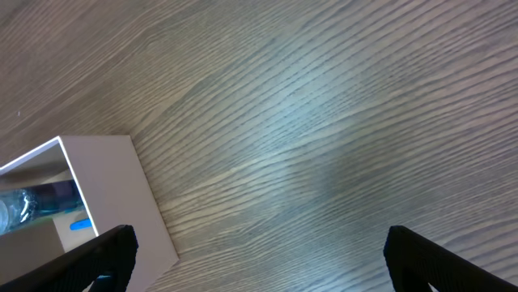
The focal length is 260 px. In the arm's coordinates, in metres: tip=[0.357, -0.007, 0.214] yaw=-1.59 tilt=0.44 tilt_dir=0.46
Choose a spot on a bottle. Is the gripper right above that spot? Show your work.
Bottle: at (31, 203)
Where the gripper would land: (296, 167)
Error right in the image ≈ -0.285 m
Error up in the image ≈ -0.039 m
Image right, in the arm's axes = (cos(yaw), sin(yaw)) = (cos(-1.59), sin(-1.59)) = (-0.019, -1.000)
Image up, in the arm's axes = (-sin(yaw), cos(yaw)) = (1.000, -0.019)
Move = error right · image right + error up · image up = -0.285 · (-0.019, -1.000) + (-0.039) · (1.000, -0.019) = (-0.034, 0.286) m
Target = tip + move = (0.357, -0.007) + (-0.034, 0.286) = (0.323, 0.279) m
Length of the move = √((-0.034)² + 0.286²) = 0.288 m
Lined up (within 0.02 m)? 0.288 ≥ 0.02, so no
